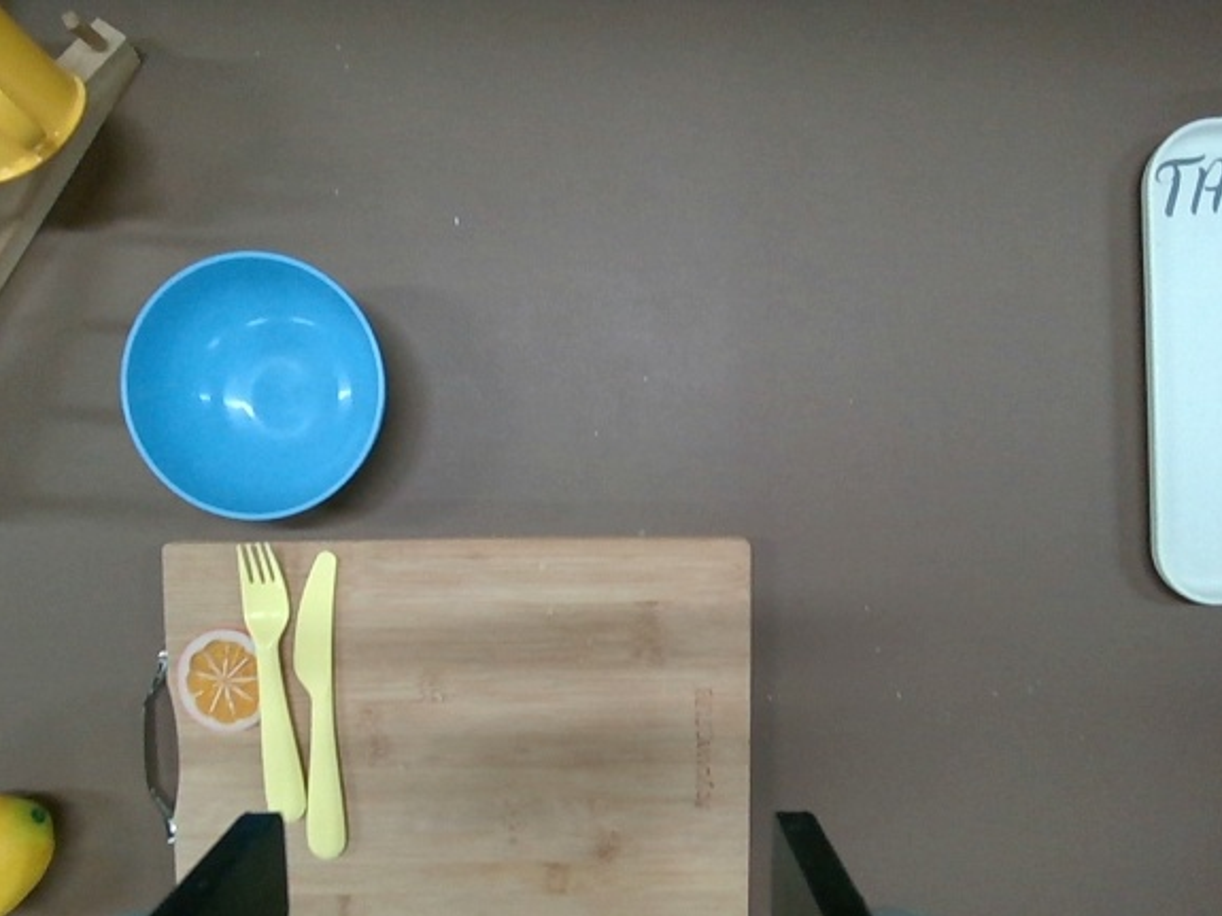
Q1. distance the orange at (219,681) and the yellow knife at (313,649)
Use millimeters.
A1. About 57 mm, straight-line.

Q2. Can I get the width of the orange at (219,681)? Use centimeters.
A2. I'd say 4.5 cm.

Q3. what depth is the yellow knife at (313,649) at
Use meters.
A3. Looks like 0.461 m.

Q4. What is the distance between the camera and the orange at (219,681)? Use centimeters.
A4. Somewhere near 46.3 cm.

